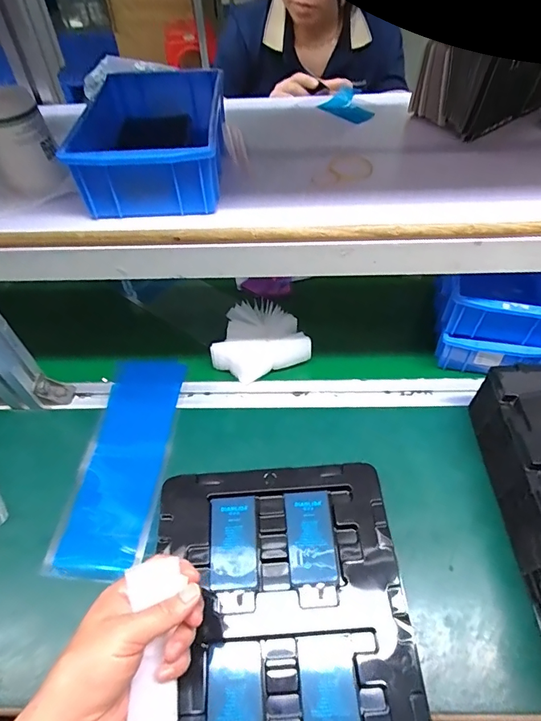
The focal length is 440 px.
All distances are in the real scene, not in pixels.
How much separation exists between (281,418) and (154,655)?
0.891 ft

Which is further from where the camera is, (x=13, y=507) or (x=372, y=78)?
(x=372, y=78)

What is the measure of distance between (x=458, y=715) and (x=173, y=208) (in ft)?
1.610

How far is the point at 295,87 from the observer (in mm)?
766

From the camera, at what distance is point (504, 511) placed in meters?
0.447

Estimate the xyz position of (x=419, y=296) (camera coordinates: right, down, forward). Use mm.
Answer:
(243, -104, 714)

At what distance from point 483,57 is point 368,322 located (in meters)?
0.394

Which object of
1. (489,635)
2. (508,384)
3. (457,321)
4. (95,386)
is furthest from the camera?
(95,386)

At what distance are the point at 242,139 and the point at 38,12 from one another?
0.336 metres

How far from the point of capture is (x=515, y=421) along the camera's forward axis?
43.2cm

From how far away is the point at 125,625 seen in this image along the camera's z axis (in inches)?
11.20

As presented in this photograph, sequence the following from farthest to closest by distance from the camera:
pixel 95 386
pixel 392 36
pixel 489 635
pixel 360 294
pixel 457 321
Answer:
1. pixel 392 36
2. pixel 360 294
3. pixel 95 386
4. pixel 457 321
5. pixel 489 635

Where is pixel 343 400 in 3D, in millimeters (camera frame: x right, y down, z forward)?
(93, 50, 560)

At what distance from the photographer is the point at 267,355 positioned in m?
0.560

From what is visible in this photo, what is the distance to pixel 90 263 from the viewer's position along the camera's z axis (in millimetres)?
438

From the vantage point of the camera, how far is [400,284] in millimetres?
706

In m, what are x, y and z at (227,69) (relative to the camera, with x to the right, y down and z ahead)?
(-0.087, -0.589, 0.889)

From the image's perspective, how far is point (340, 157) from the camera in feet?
1.530

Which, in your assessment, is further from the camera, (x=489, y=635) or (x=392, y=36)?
(x=392, y=36)

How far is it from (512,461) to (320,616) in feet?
0.774

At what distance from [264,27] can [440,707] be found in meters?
1.065

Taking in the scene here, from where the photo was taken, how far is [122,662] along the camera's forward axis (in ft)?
0.895

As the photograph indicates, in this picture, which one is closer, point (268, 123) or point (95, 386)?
point (268, 123)
